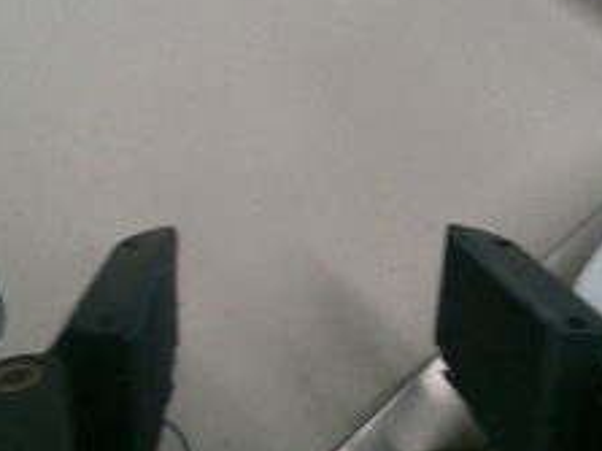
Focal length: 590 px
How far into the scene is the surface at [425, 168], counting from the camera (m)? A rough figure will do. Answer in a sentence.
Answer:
The camera sees the surface at [425, 168] at a depth of 0.15 metres.
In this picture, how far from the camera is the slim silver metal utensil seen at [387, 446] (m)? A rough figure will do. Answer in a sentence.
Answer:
From where the picture was taken, the slim silver metal utensil seen at [387, 446] is about 0.13 metres away.
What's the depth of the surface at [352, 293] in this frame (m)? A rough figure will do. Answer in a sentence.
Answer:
The picture puts the surface at [352, 293] at a depth of 0.14 metres.
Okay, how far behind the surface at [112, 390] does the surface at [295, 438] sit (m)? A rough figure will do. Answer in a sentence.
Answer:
Relative to the camera, the surface at [295, 438] is deeper than the surface at [112, 390] by 0.06 metres.
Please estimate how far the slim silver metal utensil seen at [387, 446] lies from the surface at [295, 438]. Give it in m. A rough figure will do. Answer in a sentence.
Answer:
A straight line from the slim silver metal utensil seen at [387, 446] to the surface at [295, 438] would be 0.02 metres long.
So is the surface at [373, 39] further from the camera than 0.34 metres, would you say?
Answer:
no
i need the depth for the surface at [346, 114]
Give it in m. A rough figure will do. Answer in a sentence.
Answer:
The surface at [346, 114] has a depth from the camera of 0.16 metres.
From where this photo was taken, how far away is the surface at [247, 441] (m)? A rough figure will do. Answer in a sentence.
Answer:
In this image, the depth of the surface at [247, 441] is roughly 0.13 metres.
